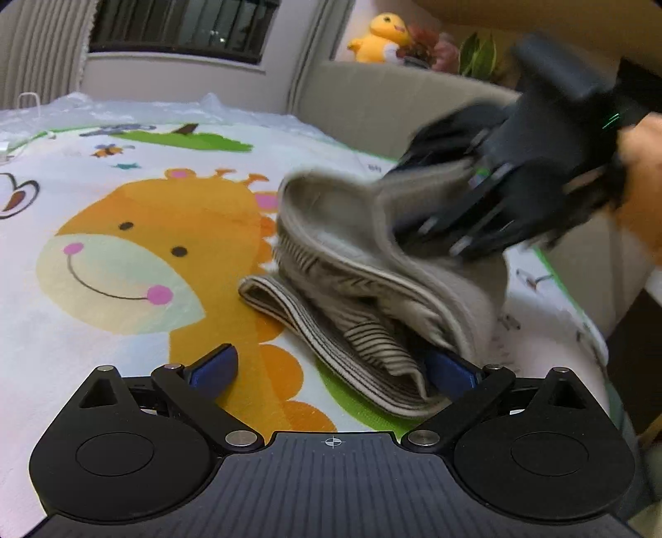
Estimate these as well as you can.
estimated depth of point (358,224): 15.6 cm
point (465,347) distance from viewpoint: 12.5 cm
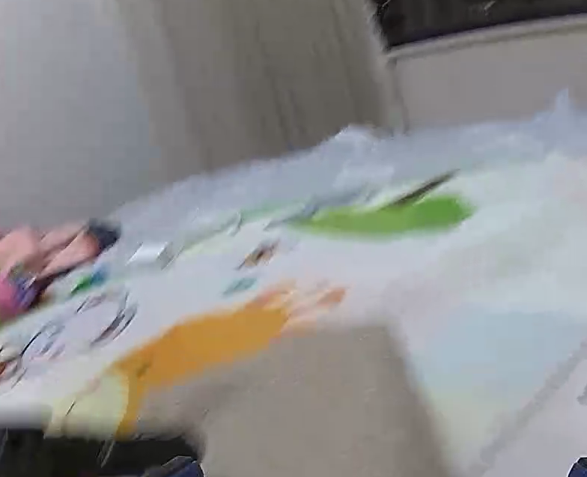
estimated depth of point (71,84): 188.1 cm
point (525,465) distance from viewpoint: 22.9 cm
